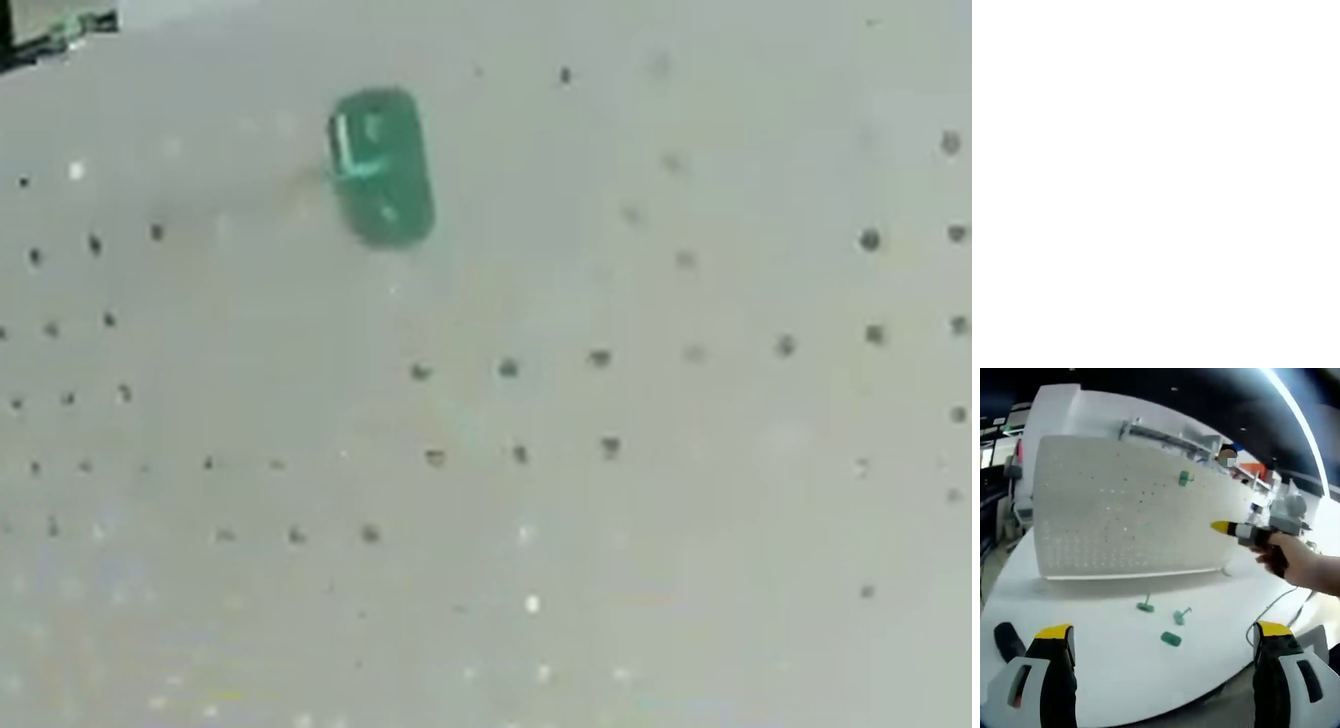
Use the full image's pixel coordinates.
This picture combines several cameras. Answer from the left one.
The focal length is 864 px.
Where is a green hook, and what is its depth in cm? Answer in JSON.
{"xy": [380, 164], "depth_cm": 23.3}
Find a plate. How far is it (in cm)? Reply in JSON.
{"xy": [859, 449], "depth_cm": 21.3}
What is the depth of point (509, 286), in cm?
23.1
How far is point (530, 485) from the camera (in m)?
0.243
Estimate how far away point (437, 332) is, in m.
0.240
